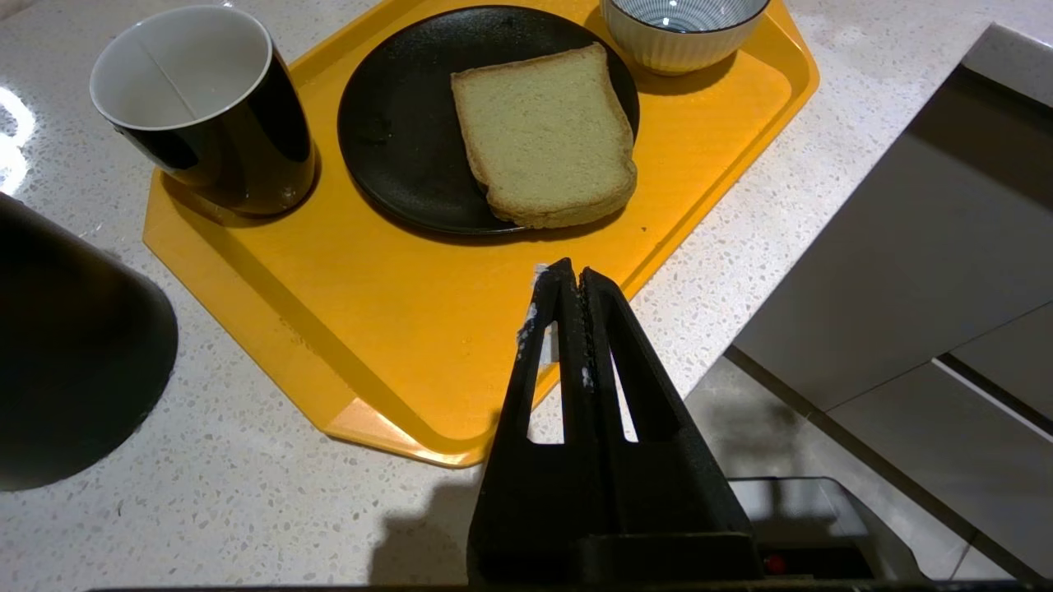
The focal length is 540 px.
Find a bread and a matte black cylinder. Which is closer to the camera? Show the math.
Bread: pixel (543, 136), depth ≈ 34.7 cm
Matte black cylinder: pixel (67, 345), depth ≈ 25.1 cm
Depths: 25.1 < 34.7
Closer to the camera: matte black cylinder
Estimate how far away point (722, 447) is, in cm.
112.3
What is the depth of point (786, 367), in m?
1.048
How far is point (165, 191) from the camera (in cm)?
33.1
